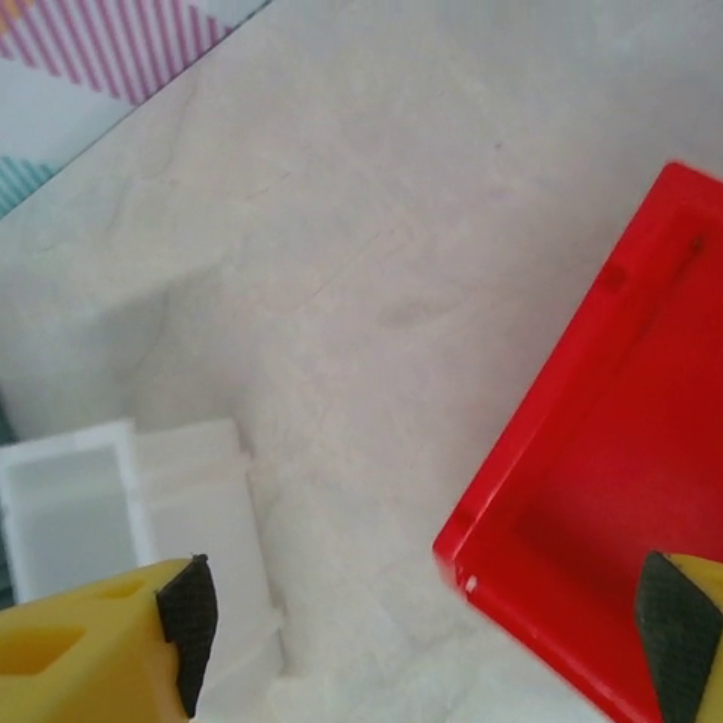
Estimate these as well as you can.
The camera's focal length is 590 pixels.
1. Say whether the small white open-topped plastic bin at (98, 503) is left of the gripper. Write 1 for yes and 0 for no.
1
2. Say whether the red container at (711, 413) is left of the gripper. Write 1 for yes and 0 for no.
0
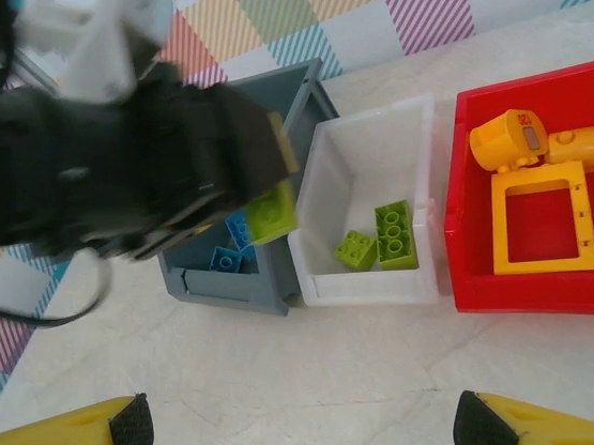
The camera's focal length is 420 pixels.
3. Say whether the white container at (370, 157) is left of the gripper. Write 1 for yes and 0 for no.
0
